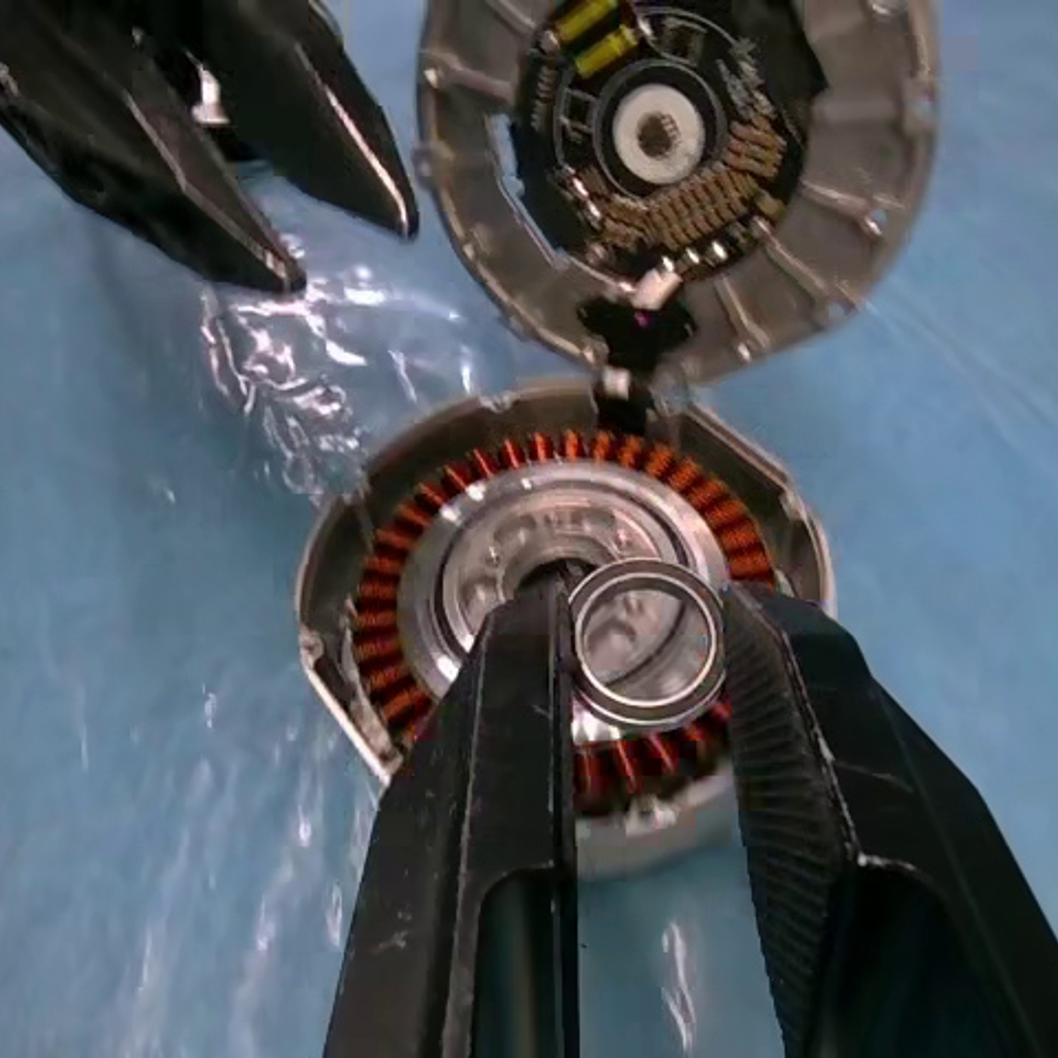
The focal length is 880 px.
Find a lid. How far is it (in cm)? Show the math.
Position in the image: (710, 155)
Endpoints: (433, 190), (922, 190)
Span in the image = 922 - 433 = 489 px
True span: about 8.6 cm
Depth = focal length * true span / span in the image = 880 * 8.6 / 489 = 15.5 cm
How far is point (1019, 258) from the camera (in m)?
0.218
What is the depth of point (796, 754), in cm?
7.2
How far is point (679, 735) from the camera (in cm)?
12.7
